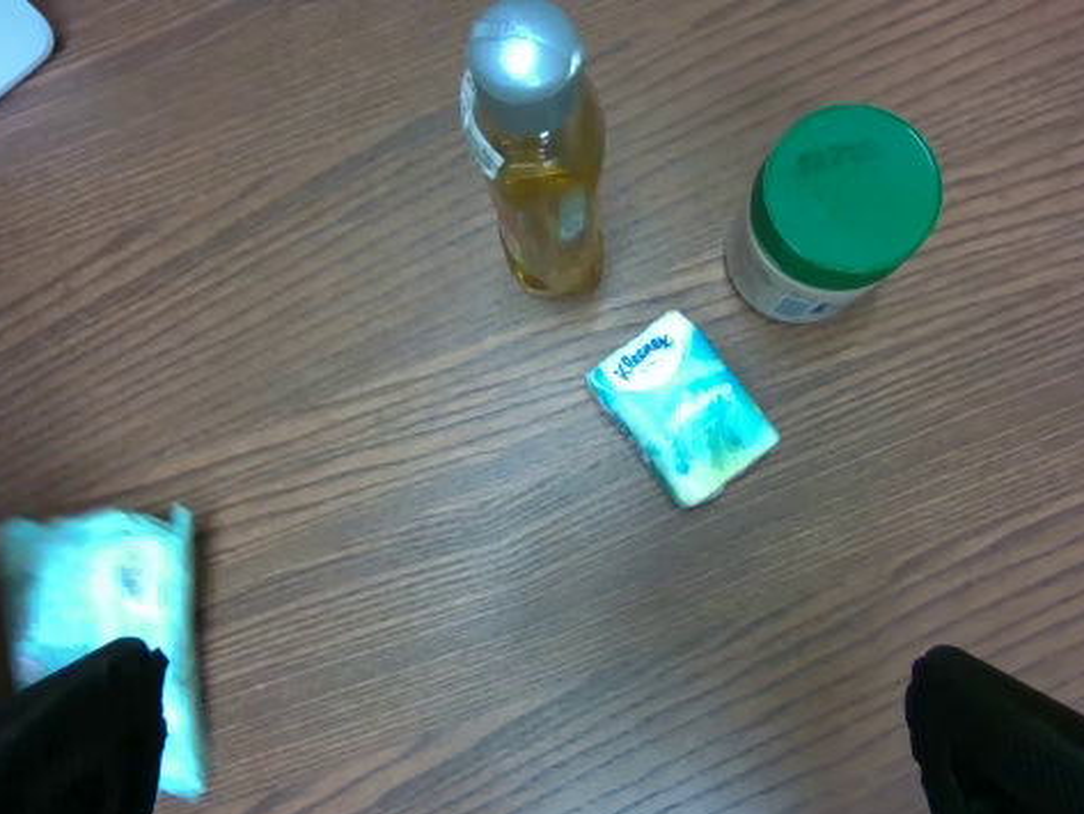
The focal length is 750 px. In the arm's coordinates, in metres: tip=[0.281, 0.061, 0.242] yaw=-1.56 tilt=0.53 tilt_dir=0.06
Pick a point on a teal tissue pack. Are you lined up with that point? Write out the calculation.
Teal tissue pack: pixel (670, 393)
Going straight down, the gripper lands at: (573, 543)
Gap right in the image ≈ 0.042 m
Gap up in the image ≈ 0.067 m
Image right, in the arm's axes = (cos(yaw), sin(yaw)) = (cos(-1.56), sin(-1.56)) = (0.011, -1.000)
Image up, in the arm's axes = (-sin(yaw), cos(yaw)) = (1.000, 0.011)
Move = gap right · image right + gap up · image up = 0.042 · (0.011, -1.000) + 0.067 · (1.000, 0.011) = (0.067, -0.041) m
New position = tip + move = (0.281, 0.061) + (0.067, -0.041) = (0.348, 0.020) m
Distance to move = √(0.067² + (-0.041)²) = 0.079 m
Lined up (within 0.02 m)? 0.079 ≥ 0.02, so no
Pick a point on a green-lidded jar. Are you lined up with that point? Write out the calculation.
Green-lidded jar: pixel (844, 205)
Going straight down, the gripper lands at: (573, 543)
Gap right in the image ≈ 0.099 m
Gap up in the image ≈ 0.129 m
Image right, in the arm's axes = (cos(yaw), sin(yaw)) = (cos(-1.56), sin(-1.56)) = (0.011, -1.000)
Image up, in the arm's axes = (-sin(yaw), cos(yaw)) = (1.000, 0.011)
Move = gap right · image right + gap up · image up = 0.099 · (0.011, -1.000) + 0.129 · (1.000, 0.011) = (0.130, -0.098) m
New position = tip + move = (0.281, 0.061) + (0.130, -0.098) = (0.411, -0.037) m
Distance to move = √(0.130² + (-0.098)²) = 0.163 m
Lined up (within 0.02 m)? 0.163 ≥ 0.02, so no
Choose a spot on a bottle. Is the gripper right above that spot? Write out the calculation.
Bottle: pixel (528, 99)
Going straight down, the gripper lands at: (573, 543)
Gap right in the image ≈ -0.012 m
Gap up in the image ≈ 0.130 m
Image right, in the arm's axes = (cos(yaw), sin(yaw)) = (cos(-1.56), sin(-1.56)) = (0.011, -1.000)
Image up, in the arm's axes = (-sin(yaw), cos(yaw)) = (1.000, 0.011)
Move = gap right · image right + gap up · image up = -0.012 · (0.011, -1.000) + 0.130 · (1.000, 0.011) = (0.130, 0.013) m
New position = tip + move = (0.281, 0.061) + (0.130, 0.013) = (0.411, 0.074) m
Distance to move = √(0.130² + 0.013²) = 0.131 m
Lined up (within 0.02 m)? 0.131 ≥ 0.02, so no
